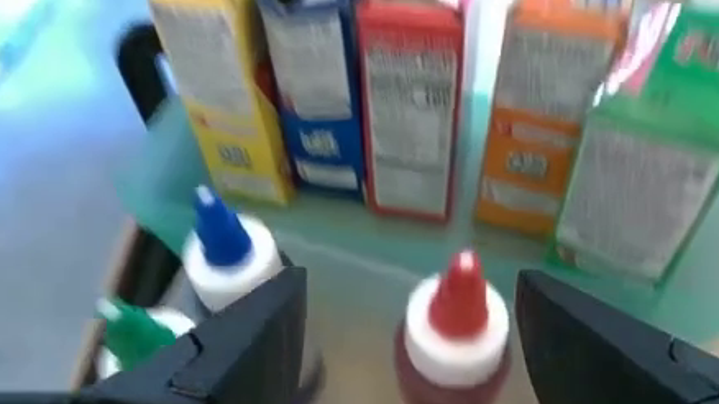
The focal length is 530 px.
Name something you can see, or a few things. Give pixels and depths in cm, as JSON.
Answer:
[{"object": "red-capped bottle", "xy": [457, 335], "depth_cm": 13.5}]

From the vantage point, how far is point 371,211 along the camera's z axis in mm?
285

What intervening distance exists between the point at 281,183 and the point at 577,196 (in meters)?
0.15

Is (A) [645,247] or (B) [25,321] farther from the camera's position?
(B) [25,321]

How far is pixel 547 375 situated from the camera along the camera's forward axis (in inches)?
3.56

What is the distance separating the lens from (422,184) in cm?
25.5

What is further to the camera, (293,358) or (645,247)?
(645,247)

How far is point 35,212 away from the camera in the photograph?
1443mm

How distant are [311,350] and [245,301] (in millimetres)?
124

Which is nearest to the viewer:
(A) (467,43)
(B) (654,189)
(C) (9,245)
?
(B) (654,189)

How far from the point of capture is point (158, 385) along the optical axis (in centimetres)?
6.1

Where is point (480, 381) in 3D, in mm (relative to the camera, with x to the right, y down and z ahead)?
(32, 48, 142)

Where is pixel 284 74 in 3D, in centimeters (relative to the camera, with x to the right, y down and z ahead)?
(-3.1, -5.4, 22.3)

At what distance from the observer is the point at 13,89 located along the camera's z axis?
1825mm

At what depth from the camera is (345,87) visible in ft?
0.73

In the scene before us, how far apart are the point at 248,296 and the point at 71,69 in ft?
6.90

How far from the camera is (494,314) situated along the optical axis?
0.14 m

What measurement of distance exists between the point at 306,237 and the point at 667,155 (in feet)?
0.58
